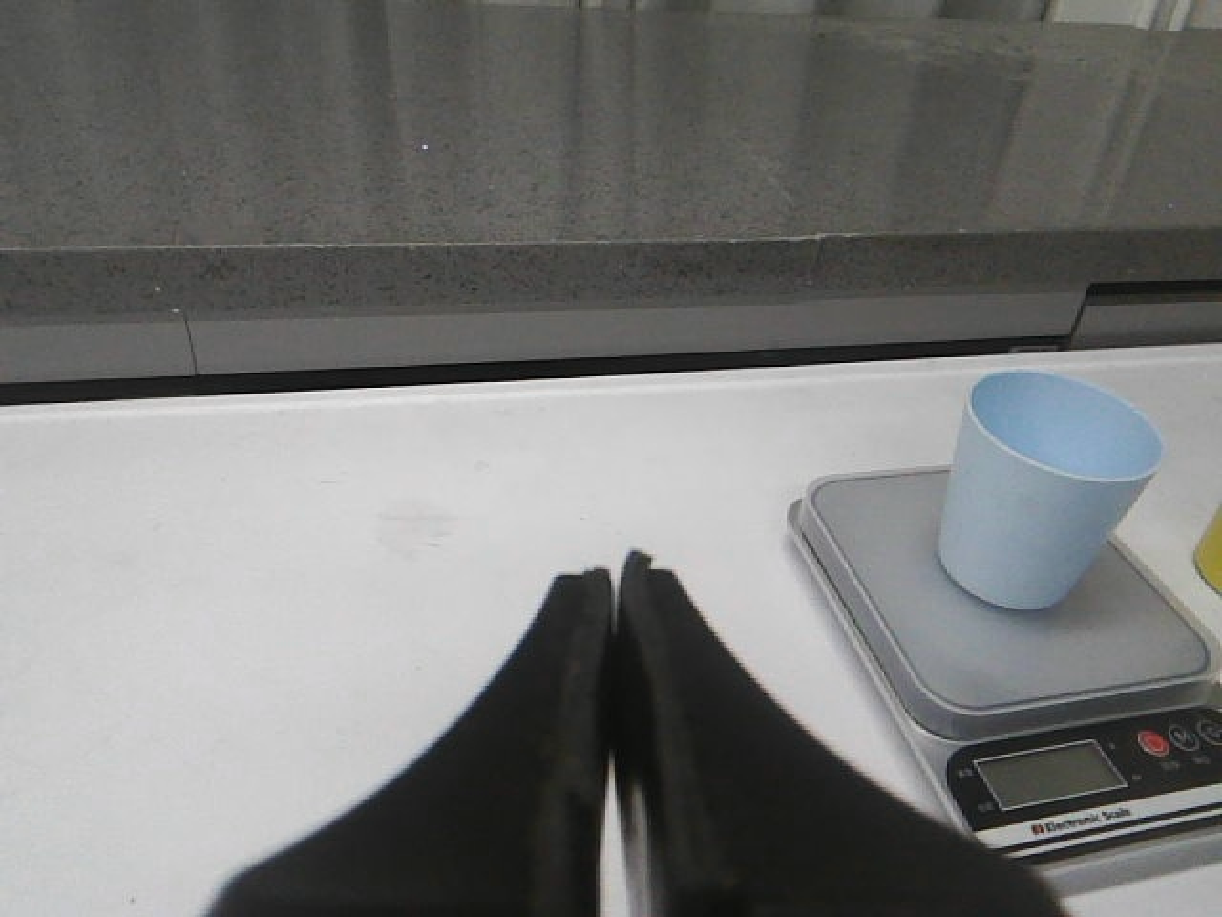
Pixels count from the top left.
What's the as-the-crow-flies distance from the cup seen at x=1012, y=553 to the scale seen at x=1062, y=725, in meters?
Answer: 0.070m
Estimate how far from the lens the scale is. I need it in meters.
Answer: 0.379m
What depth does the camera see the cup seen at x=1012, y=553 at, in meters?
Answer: 0.385m
